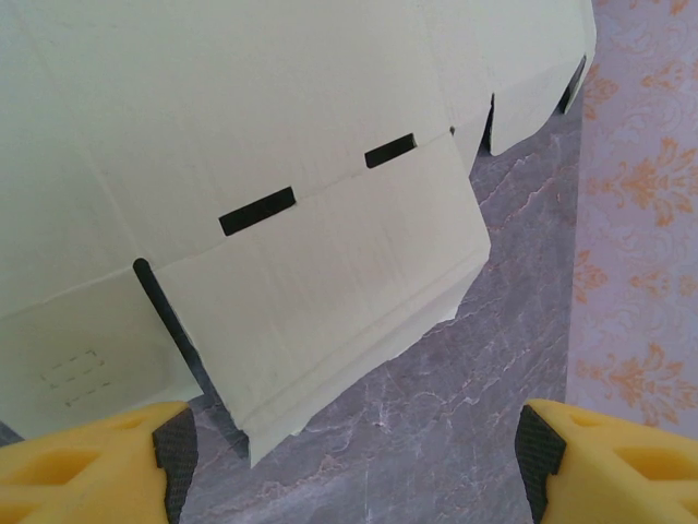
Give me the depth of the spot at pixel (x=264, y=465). approx. 136 mm
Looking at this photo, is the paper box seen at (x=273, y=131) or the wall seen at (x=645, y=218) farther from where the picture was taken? the wall
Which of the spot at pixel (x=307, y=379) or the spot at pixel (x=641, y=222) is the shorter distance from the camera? the spot at pixel (x=307, y=379)
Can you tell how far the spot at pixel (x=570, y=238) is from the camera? approx. 269 mm
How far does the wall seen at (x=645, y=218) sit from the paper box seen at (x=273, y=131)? approx. 295 mm
